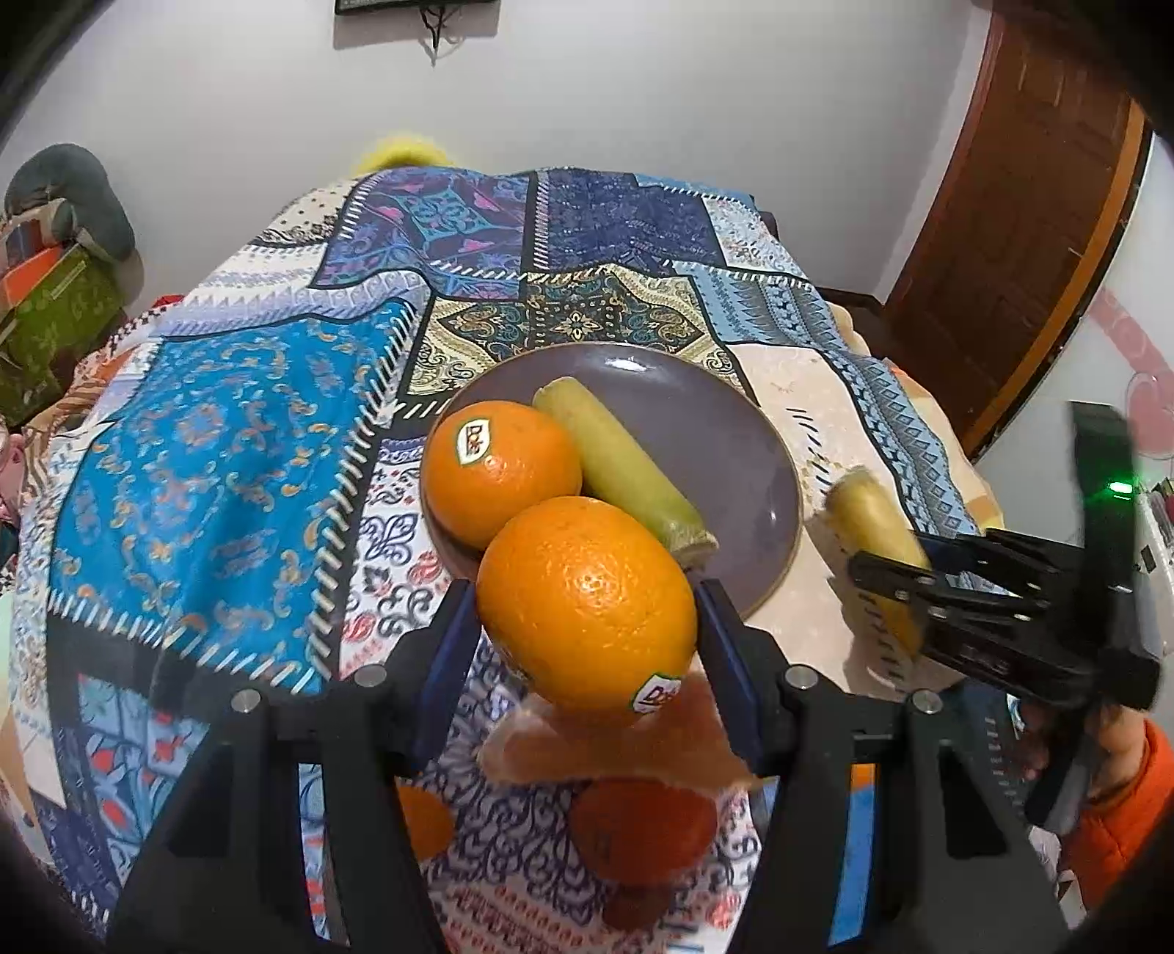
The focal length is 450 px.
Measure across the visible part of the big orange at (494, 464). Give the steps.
Actual size: about 6.3 cm
Edges: (428, 505), (560, 426)
Size in pixels = sqrt((560 - 428)^2 + (505 - 426)^2) = 154 px
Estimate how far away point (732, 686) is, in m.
0.079
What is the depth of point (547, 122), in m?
0.943
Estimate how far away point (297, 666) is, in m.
0.154
